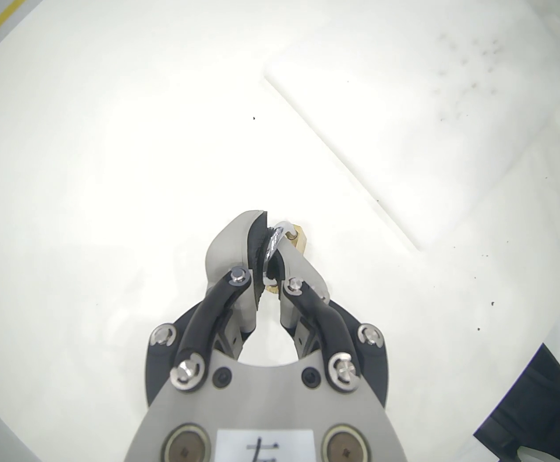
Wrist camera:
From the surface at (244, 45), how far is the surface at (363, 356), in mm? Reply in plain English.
The vector from the surface at (244, 45) to the surface at (363, 356) has a length of 228 mm.

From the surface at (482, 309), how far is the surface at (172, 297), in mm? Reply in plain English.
The vector from the surface at (482, 309) to the surface at (172, 297) has a length of 266 mm.

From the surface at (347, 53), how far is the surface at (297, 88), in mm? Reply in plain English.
The vector from the surface at (347, 53) to the surface at (297, 88) has a length of 55 mm.

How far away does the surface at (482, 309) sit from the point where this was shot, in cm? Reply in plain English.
From where the picture was taken, the surface at (482, 309) is about 18.2 cm away.

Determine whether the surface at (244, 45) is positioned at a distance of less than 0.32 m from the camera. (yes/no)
Yes

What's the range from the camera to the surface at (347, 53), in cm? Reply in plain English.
Measured from the camera, the surface at (347, 53) is 17.4 cm away.

